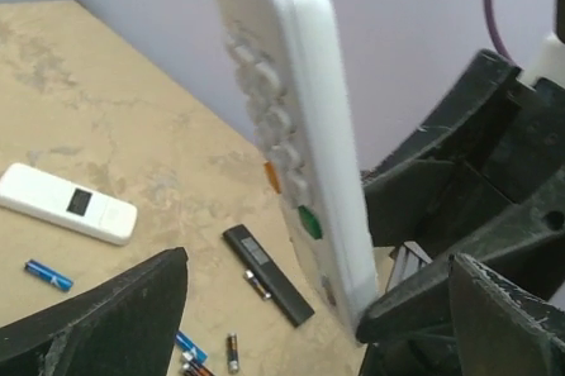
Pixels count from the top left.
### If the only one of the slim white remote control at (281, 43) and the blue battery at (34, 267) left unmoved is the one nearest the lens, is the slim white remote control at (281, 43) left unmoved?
yes

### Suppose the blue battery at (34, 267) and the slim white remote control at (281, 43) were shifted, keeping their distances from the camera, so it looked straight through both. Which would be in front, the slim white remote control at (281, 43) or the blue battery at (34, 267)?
the slim white remote control

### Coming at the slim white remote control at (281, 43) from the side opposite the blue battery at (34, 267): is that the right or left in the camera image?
right

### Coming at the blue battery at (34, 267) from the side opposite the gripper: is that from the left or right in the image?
left

